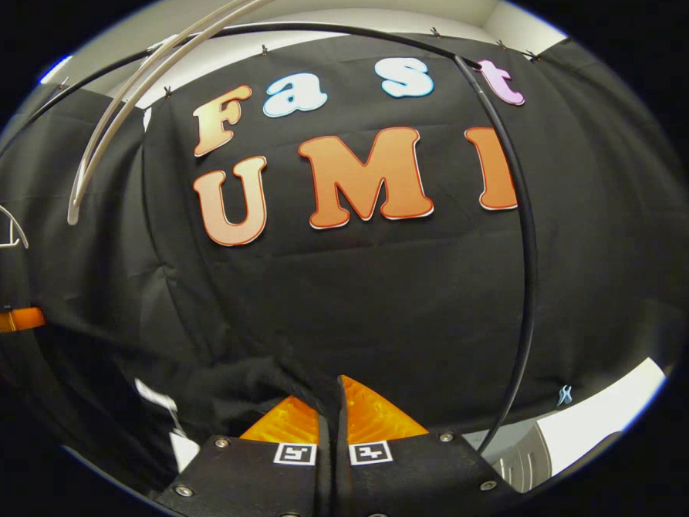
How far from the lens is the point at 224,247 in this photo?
0.850 metres

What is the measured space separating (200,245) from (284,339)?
0.546 meters

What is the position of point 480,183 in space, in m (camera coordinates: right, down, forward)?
(0.430, -0.266, 0.656)

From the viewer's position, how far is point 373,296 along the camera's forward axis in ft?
2.572

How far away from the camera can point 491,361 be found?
75.5 centimetres

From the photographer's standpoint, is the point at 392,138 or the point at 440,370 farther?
the point at 440,370

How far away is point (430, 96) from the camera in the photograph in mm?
644

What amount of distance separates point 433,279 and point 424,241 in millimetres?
138

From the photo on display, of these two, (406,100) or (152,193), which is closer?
(406,100)

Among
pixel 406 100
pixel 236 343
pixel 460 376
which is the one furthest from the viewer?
pixel 236 343

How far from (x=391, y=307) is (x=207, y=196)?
2.715 feet

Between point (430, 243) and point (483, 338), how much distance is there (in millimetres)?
449

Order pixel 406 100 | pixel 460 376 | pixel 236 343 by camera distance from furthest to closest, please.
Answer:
1. pixel 236 343
2. pixel 460 376
3. pixel 406 100

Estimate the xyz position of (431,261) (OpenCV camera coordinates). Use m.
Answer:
(0.271, 0.012, 0.729)

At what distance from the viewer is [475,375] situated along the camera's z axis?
2.540ft

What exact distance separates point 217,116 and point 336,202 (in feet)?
2.370

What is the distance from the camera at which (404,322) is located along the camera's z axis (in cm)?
78.4

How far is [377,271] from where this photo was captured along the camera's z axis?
0.764 metres

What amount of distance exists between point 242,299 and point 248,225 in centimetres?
32.5

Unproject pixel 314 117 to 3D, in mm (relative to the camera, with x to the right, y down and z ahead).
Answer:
(-94, -552, 717)

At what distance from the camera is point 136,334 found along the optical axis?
70.0 cm

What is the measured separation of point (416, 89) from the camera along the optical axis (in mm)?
648
